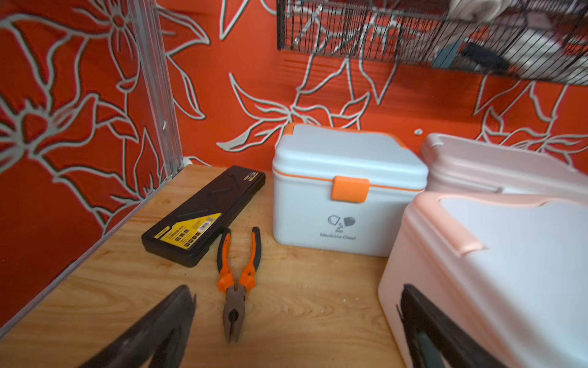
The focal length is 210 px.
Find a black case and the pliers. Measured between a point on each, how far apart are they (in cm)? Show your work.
Black case: at (225, 196), depth ≈ 39.3 cm
Pliers: at (233, 312), depth ≈ 23.3 cm
Difference across the image ≈ 12.8 cm
Depth difference = 39.3 − 23.3 = 16.0 cm
Distance = √(difference across the image² + depth difference²) = √(12.8² + 16.0²) = 20.5 cm
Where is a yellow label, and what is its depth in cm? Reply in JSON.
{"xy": [186, 230], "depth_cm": 31.1}
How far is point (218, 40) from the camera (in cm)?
41.1
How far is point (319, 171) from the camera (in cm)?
26.5
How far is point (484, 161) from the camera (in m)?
0.29
